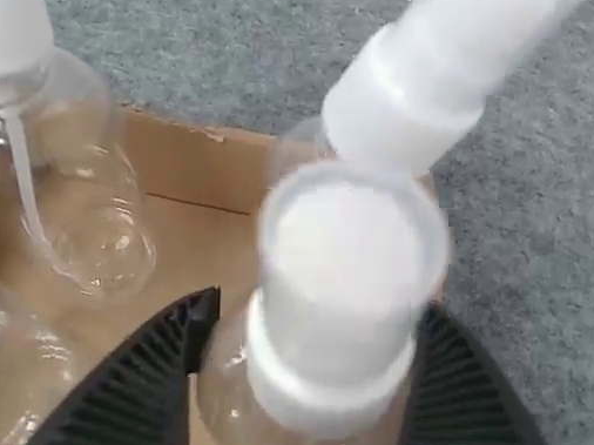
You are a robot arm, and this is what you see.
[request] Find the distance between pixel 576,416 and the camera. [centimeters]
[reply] The depth is 18.6 cm.
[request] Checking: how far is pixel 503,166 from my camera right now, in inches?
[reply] It's roughly 9.1 in from the lens.
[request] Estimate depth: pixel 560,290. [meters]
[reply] Maybe 0.206 m.
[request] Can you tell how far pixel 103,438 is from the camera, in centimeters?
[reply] Maybe 8.4 cm.
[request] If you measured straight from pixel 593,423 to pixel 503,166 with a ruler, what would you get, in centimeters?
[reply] Somewhere around 10.5 cm.
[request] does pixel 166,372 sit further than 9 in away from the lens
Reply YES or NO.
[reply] NO
